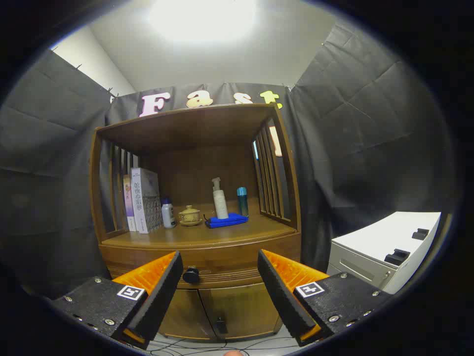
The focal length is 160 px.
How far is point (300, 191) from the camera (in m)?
1.270
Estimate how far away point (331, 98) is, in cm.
80.8
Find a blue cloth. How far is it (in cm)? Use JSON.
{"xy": [235, 219], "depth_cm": 55.5}
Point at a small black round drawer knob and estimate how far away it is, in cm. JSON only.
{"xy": [191, 275], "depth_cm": 31.1}
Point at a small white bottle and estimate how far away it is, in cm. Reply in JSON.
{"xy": [218, 193], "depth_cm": 64.5}
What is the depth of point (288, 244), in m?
0.350
